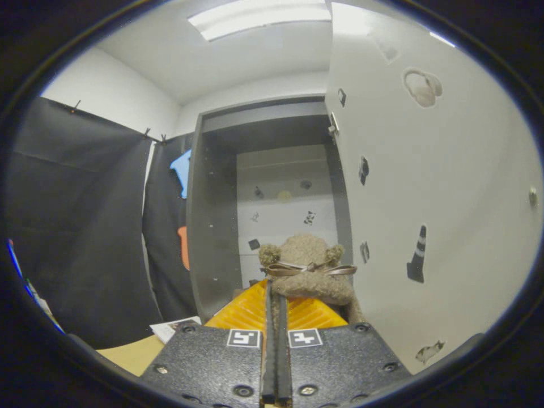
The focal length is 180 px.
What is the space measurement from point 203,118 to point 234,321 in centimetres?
52.1

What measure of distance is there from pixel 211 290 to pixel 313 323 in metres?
0.402

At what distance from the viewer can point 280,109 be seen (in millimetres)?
405

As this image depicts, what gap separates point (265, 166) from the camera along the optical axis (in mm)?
672

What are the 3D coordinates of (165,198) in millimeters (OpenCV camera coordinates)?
(-603, -40, 905)

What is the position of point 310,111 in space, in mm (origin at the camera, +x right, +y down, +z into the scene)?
(97, -264, 394)

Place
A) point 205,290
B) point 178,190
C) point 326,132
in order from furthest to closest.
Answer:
point 178,190 → point 326,132 → point 205,290

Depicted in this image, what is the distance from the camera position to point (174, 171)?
943 millimetres

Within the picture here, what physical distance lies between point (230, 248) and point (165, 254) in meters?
0.550

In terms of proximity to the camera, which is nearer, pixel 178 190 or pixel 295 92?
pixel 178 190

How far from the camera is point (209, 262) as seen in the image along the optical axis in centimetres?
41.4

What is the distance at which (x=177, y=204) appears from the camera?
0.892m

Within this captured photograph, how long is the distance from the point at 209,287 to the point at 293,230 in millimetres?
348

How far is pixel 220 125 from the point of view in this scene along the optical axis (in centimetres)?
42.4

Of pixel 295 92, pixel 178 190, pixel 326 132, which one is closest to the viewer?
pixel 326 132

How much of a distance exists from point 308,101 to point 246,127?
0.606 ft

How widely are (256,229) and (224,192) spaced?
18.9 centimetres

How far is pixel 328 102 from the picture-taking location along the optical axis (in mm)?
353

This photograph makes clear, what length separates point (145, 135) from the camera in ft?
3.027

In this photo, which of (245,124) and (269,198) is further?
(269,198)

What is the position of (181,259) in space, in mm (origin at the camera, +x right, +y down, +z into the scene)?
(-474, 332, 825)

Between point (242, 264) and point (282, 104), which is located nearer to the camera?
point (282, 104)

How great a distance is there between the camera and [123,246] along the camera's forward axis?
702 millimetres
